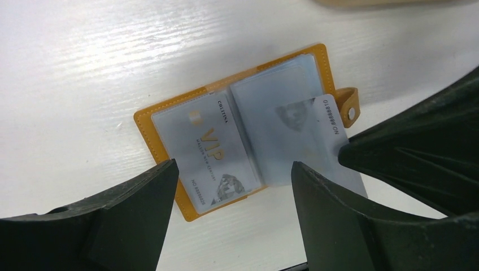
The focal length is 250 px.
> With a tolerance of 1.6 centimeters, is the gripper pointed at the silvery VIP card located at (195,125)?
Nope
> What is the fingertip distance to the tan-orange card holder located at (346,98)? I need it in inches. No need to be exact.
4 inches
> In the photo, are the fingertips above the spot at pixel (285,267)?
Yep
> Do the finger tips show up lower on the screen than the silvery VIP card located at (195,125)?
Yep
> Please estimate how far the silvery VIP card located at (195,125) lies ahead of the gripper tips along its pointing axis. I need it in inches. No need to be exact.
2 inches
